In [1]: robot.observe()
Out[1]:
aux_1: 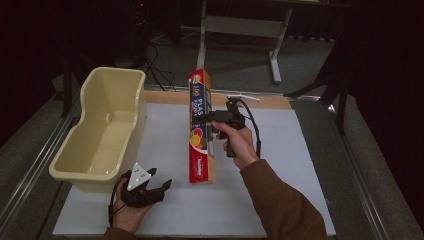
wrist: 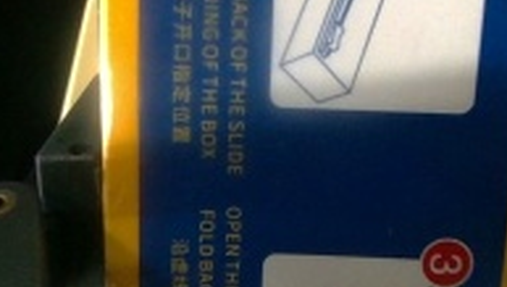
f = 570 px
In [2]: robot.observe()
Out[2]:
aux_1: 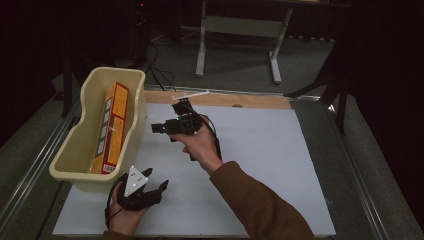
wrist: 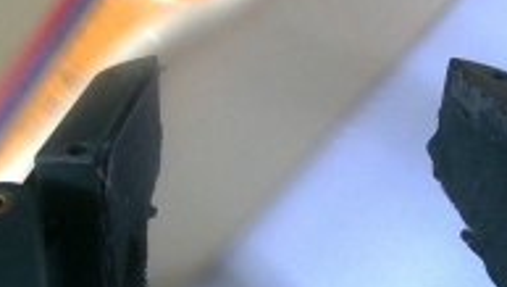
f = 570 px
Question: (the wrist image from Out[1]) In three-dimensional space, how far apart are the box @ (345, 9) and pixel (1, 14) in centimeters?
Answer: 105.7

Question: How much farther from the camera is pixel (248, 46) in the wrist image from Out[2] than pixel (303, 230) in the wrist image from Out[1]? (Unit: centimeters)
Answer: 15.4

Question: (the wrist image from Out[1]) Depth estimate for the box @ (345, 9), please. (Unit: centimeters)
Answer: 6.6

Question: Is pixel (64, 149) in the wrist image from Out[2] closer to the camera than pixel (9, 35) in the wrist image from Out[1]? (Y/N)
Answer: Y.

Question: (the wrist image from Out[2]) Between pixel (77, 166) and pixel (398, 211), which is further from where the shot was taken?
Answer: pixel (398, 211)

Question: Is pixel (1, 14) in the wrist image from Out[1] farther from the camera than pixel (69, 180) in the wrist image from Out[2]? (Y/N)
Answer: Y.

